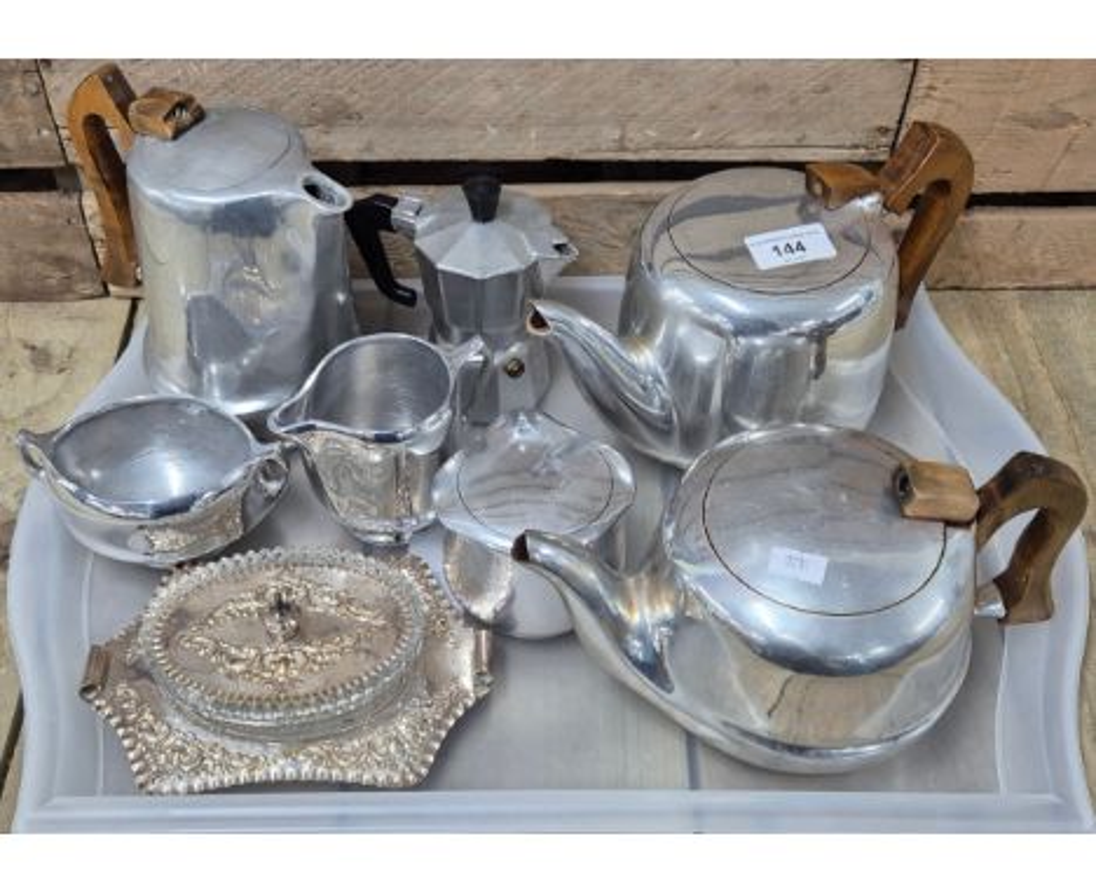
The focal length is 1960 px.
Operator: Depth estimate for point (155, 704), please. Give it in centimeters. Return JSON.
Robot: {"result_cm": 89.8}
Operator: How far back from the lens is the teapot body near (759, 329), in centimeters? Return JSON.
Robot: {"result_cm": 92.2}
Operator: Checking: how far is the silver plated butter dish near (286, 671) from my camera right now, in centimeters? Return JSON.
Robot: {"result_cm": 90.0}
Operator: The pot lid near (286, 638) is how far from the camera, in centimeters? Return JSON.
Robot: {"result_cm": 91.1}
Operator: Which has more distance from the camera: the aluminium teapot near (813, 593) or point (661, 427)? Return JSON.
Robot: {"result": "point (661, 427)"}
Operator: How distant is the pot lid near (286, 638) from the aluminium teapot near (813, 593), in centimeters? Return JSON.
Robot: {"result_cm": 24.8}
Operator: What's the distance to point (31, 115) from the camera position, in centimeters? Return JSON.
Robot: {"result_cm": 107.1}
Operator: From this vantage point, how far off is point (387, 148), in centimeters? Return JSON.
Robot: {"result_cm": 108.7}
